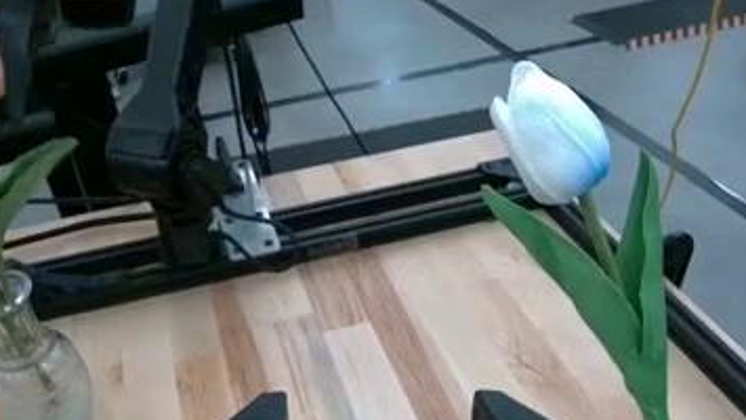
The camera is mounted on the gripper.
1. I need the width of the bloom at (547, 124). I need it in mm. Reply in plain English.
Edge to edge, the bloom at (547, 124) spans 29 millimetres.
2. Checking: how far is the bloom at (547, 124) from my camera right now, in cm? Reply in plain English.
Along the camera's viewing axis, the bloom at (547, 124) is 22.0 centimetres out.
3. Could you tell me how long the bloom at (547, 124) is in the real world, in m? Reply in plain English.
The physical length of the bloom at (547, 124) comes to roughly 0.049 metres.
